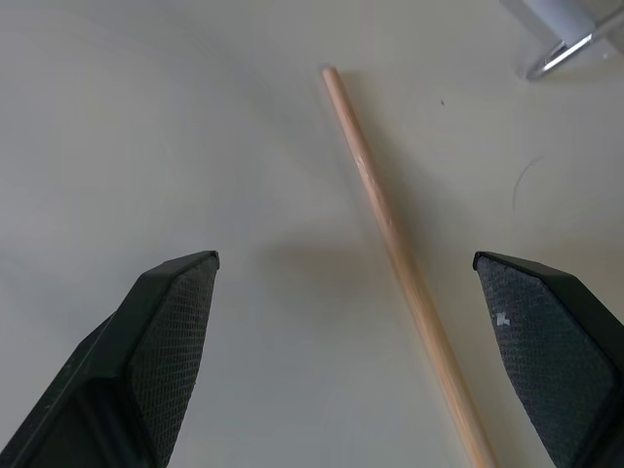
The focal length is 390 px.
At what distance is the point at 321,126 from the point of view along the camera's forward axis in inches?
5.12

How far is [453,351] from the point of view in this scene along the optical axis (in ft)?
0.419

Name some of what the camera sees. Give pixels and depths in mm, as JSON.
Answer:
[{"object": "stick", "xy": [395, 244], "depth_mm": 129}]

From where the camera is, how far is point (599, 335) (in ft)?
0.202

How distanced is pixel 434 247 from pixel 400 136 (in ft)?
0.131

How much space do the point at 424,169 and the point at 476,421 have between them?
8.6 centimetres

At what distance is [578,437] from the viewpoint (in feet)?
0.209

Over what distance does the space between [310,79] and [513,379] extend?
0.352 feet

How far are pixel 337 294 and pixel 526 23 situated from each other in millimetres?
120

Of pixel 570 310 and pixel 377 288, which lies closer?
pixel 570 310

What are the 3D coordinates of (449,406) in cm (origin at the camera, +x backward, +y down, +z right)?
(-12.5, 5.6, 4.5)

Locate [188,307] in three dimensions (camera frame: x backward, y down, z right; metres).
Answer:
(-0.081, 0.015, -0.026)

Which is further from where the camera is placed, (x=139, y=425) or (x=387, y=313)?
(x=387, y=313)

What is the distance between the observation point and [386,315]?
0.126 m

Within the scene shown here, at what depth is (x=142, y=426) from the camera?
0.198ft

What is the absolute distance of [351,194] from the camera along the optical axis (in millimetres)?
129

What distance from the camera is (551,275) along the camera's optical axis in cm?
7.6
